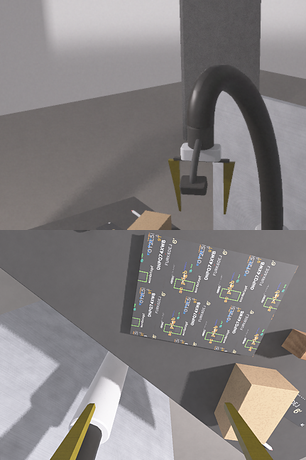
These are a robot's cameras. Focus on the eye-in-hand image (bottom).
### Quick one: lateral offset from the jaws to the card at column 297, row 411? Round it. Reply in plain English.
Should be 29 cm to the right.

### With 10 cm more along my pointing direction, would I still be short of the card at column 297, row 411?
yes

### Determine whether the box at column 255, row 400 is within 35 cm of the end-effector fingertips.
yes

